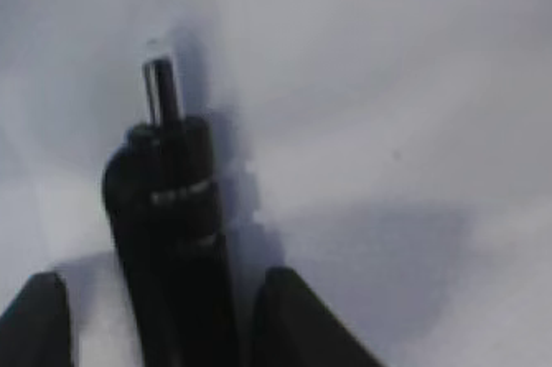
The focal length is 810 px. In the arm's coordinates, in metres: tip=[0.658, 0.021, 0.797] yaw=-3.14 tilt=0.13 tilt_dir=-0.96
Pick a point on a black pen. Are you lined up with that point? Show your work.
Black pen: pixel (177, 241)
Going straight down, the gripper lands at: (155, 295)
Error right in the image ≈ 0.003 m
Error up in the image ≈ 0.013 m
Image right, in the arm's axes = (cos(yaw), sin(yaw)) = (cos(-3.14), sin(-3.14)) = (-1.000, -0.002)
Image up, in the arm's axes = (-sin(yaw), cos(yaw)) = (0.002, -1.000)
Move = error right · image right + error up · image up = 0.003 · (-1.000, -0.002) + 0.013 · (0.002, -1.000) = (-0.003, -0.013) m
Target = tip + move = (0.658, 0.021) + (-0.003, -0.013) = (0.655, 0.008) m
Distance to move = √((-0.003)² + (-0.013)²) = 0.013 m
Lined up (within 0.02 m)? 0.013 < 0.02, so yes
